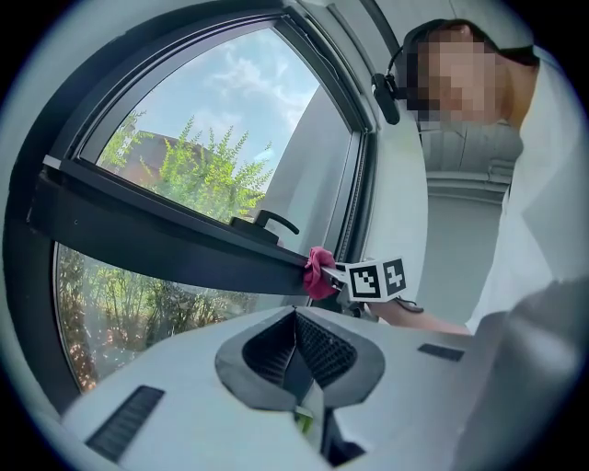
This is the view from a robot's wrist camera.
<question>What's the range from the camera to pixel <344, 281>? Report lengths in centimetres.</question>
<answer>~24.2 cm</answer>
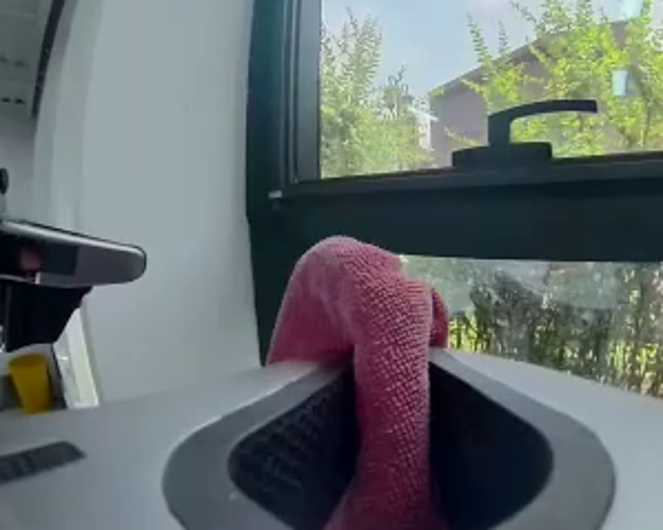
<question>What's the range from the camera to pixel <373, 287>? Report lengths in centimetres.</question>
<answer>~9.9 cm</answer>
